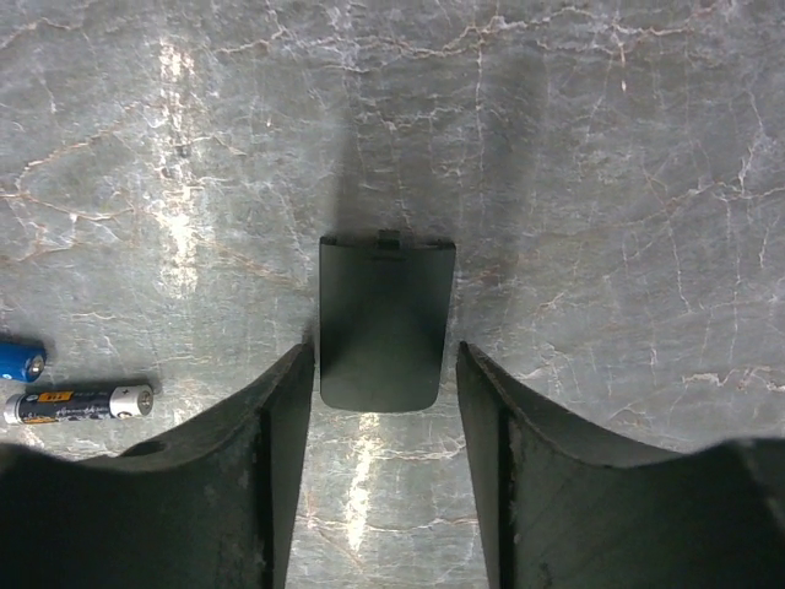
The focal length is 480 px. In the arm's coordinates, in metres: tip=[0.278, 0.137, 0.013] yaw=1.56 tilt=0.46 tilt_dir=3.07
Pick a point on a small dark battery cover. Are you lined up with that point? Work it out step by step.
Small dark battery cover: pixel (386, 322)
Going straight down, the gripper lands at: (383, 353)
Offset right in the picture ≈ 0.001 m
Offset up in the picture ≈ 0.013 m
Picture right, in the arm's axes = (cos(yaw), sin(yaw)) = (cos(1.56), sin(1.56)) = (0.011, 1.000)
Picture up, in the arm's axes = (-sin(yaw), cos(yaw)) = (-1.000, 0.011)
Move = offset right × picture right + offset up × picture up = 0.001 × (0.011, 1.000) + 0.013 × (-1.000, 0.011) = (-0.013, 0.001) m
New position = tip + move = (0.278, 0.137) + (-0.013, 0.001) = (0.265, 0.138) m
Length of the move = √((-0.013)² + 0.001²) = 0.013 m
Lined up (within 0.02 m)? 0.013 < 0.02, so yes
